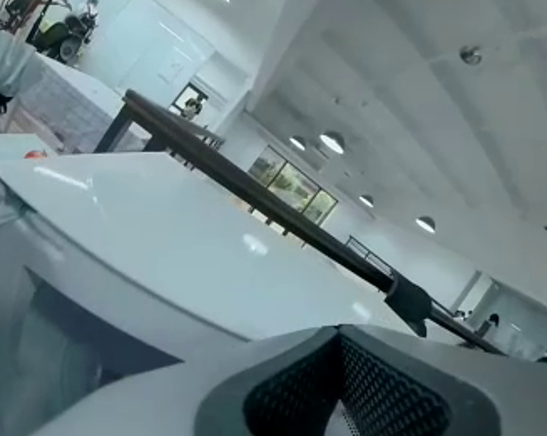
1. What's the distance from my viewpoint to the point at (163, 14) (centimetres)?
It's 352.5 cm away.
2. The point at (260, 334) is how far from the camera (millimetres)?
Around 115 mm.
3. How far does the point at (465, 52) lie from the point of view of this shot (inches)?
I'd estimate 55.8 in.
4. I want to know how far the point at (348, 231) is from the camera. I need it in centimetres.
About 637.3 cm.
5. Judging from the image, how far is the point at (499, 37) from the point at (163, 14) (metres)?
~4.877 m
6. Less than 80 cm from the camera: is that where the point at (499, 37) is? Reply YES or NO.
NO
